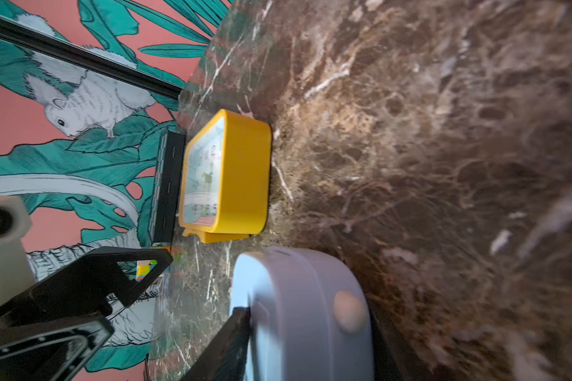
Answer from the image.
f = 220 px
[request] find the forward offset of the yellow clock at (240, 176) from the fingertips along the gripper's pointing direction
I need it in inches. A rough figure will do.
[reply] 4 in
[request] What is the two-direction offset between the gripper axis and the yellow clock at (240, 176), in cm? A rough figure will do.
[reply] left 5 cm, up 2 cm
